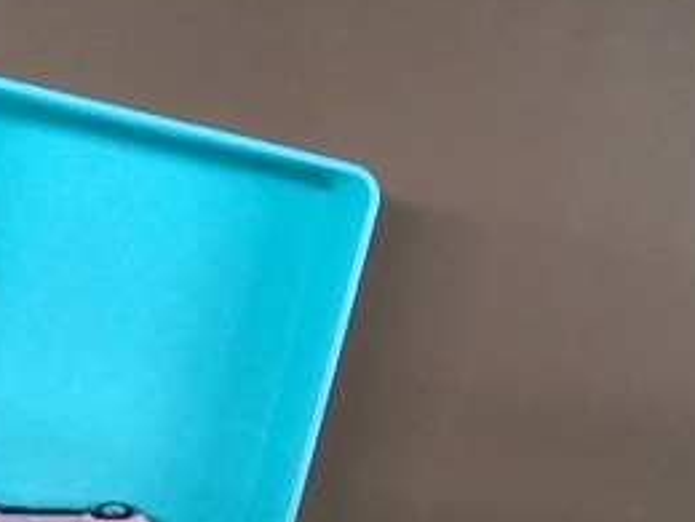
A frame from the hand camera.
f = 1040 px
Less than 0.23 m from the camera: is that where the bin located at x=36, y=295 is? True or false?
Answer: False
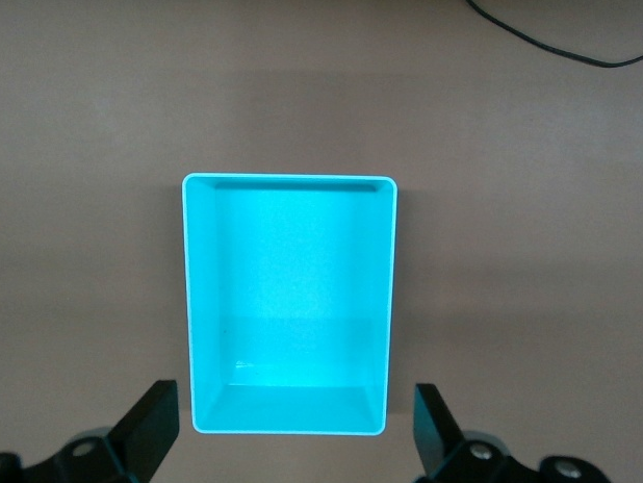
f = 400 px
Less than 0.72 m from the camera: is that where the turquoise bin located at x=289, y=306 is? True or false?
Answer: True
